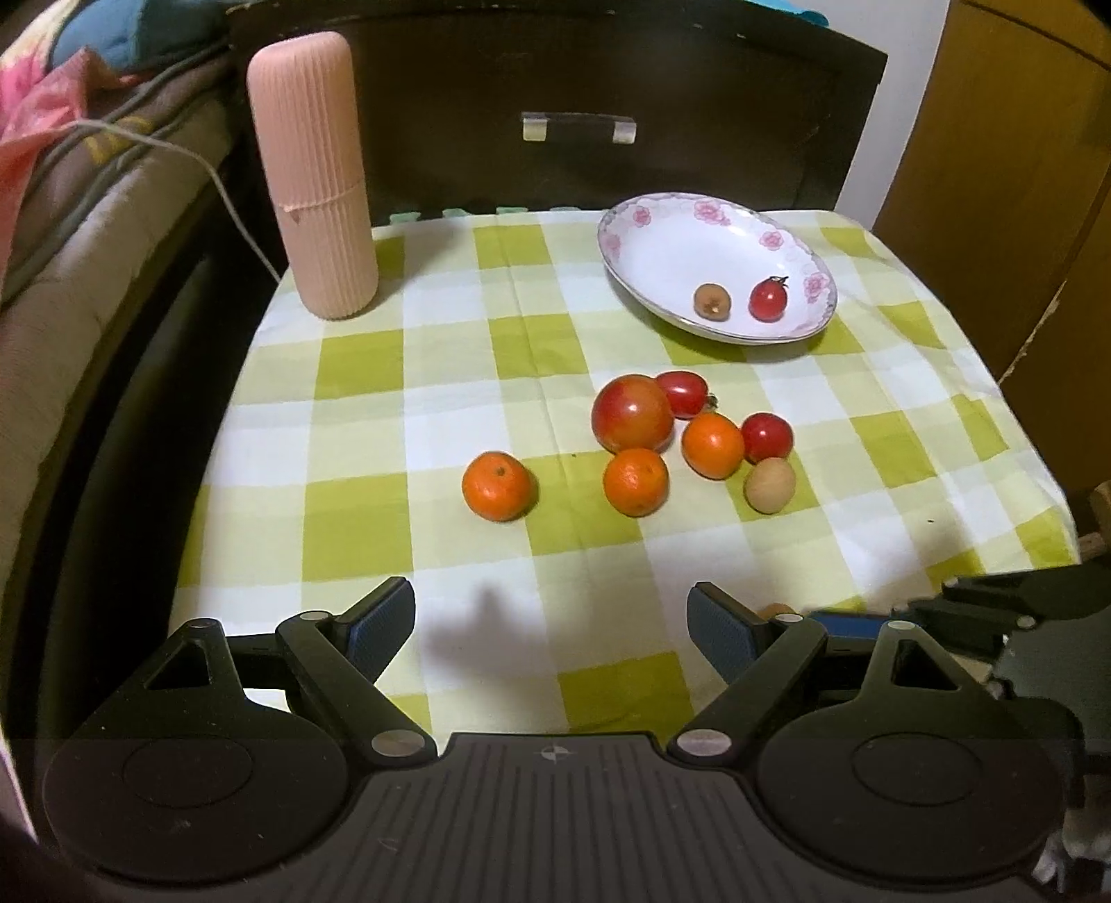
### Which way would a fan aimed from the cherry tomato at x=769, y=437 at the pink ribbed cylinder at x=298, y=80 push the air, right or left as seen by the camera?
left

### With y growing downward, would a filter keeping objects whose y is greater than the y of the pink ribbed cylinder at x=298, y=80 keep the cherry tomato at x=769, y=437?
yes

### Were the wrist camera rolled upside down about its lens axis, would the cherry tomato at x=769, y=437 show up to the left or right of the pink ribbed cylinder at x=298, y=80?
left

